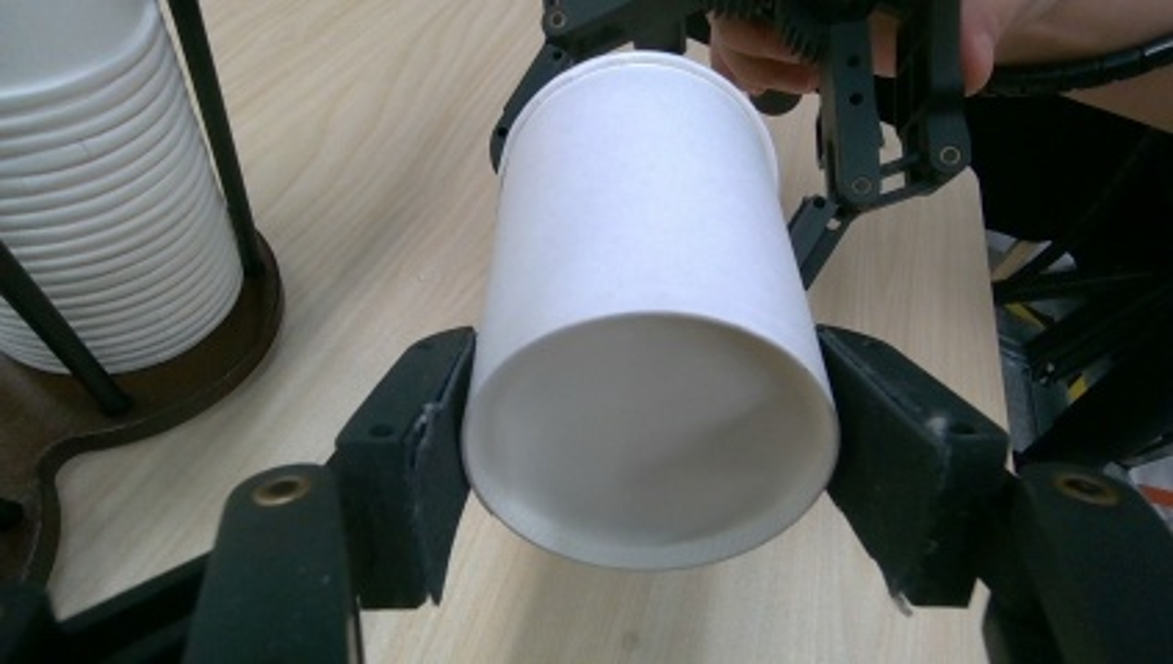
the white paper cup at column 654, row 427 distance from lens: 0.083 m
required jaw opening for the white paper cup at column 654, row 427: 0.048 m
